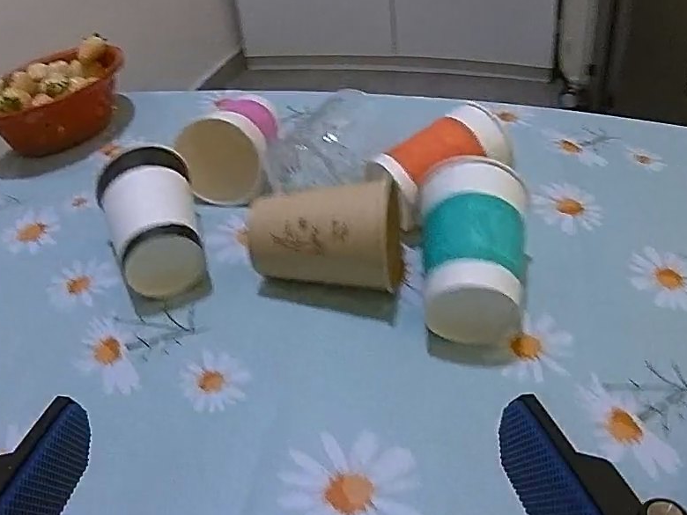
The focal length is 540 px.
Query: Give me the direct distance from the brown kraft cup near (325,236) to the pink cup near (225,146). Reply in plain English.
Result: Roughly 5 in in a straight line.
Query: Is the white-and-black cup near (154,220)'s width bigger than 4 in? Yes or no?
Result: no
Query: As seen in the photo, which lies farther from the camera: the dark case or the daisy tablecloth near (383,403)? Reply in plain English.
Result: The dark case, it's more distant.
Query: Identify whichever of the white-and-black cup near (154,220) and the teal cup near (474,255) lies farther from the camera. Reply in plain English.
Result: the white-and-black cup
